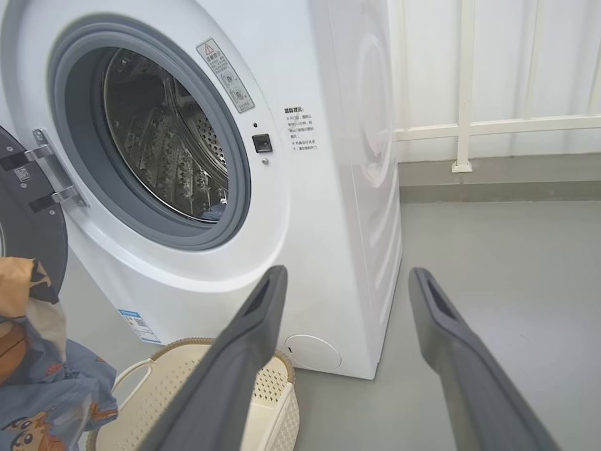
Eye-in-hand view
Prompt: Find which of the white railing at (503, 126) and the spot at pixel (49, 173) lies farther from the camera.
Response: The white railing at (503, 126).

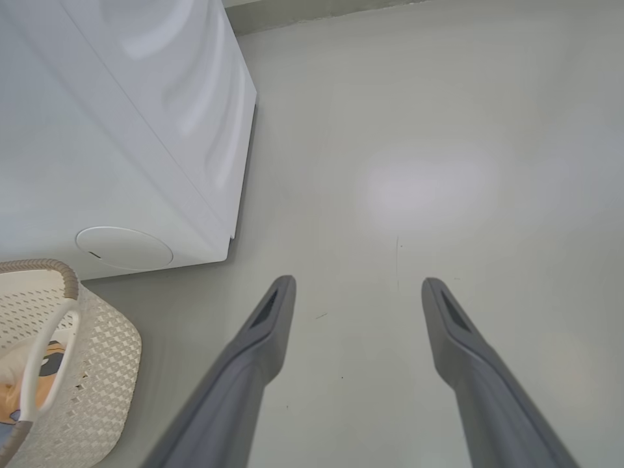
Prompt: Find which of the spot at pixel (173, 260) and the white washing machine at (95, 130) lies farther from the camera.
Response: The spot at pixel (173, 260).

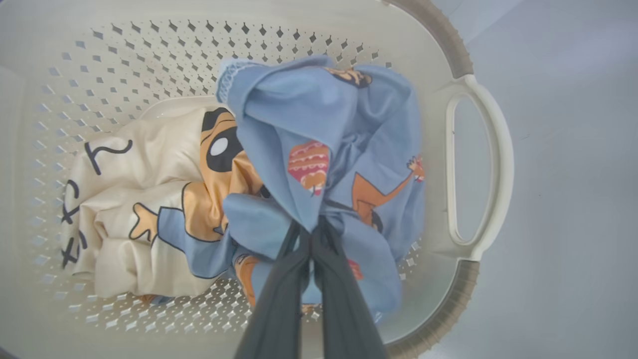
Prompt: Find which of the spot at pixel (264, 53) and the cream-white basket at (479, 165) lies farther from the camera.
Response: The cream-white basket at (479, 165).

